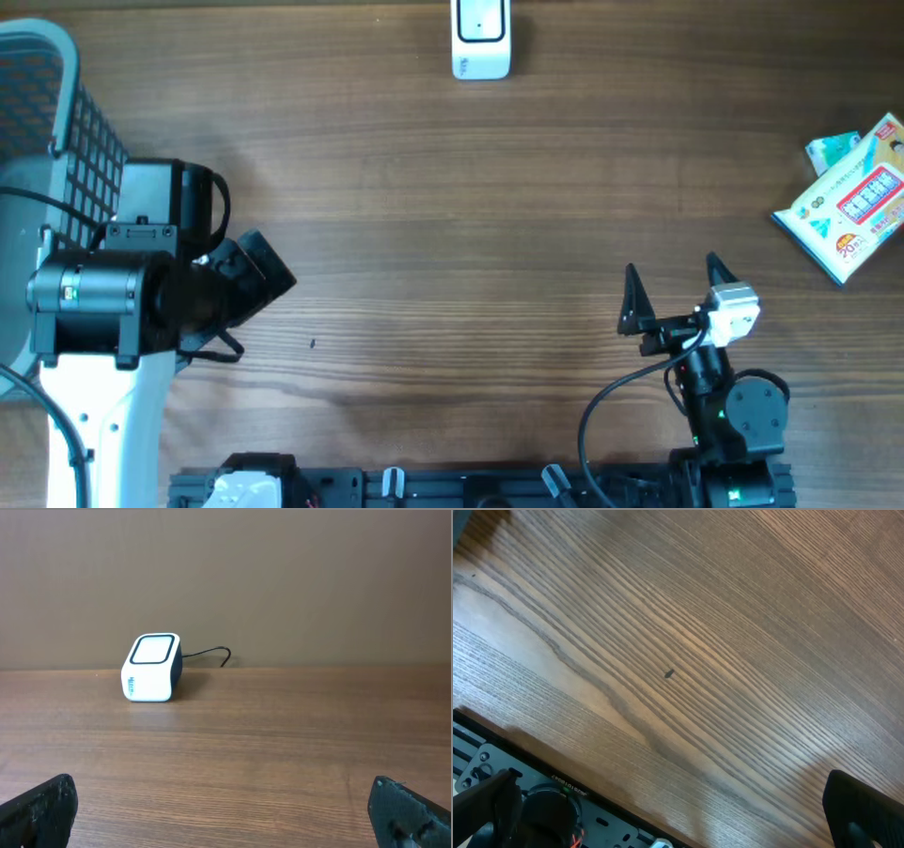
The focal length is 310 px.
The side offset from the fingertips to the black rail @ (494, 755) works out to 188 mm to the left.
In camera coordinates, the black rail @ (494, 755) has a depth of 321 mm.
